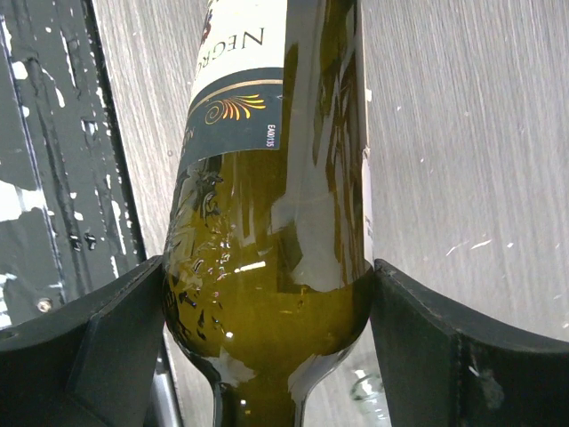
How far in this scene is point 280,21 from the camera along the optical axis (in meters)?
0.133

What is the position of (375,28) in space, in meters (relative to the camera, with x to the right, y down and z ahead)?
(0.070, -0.142, 0.297)

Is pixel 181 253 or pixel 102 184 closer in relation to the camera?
pixel 181 253

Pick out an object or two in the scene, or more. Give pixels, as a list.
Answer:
- glass (276, 222)

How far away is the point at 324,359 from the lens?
0.107m

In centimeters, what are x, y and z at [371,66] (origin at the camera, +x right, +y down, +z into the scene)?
(6.7, -11.4, 29.9)

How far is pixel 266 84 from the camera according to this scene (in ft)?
0.408

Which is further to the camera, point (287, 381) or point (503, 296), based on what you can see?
point (503, 296)

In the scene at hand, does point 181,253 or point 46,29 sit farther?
point 46,29

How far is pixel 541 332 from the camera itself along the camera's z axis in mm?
328

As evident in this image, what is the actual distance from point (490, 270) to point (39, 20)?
0.398 m

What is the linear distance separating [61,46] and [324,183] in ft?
0.862

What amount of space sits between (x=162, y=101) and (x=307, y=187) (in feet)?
0.699

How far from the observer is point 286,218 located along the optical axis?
0.359ft

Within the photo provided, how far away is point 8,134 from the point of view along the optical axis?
275 millimetres

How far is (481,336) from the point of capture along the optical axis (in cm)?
7.3

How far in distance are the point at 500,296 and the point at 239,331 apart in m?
0.295

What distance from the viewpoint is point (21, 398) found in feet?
0.194
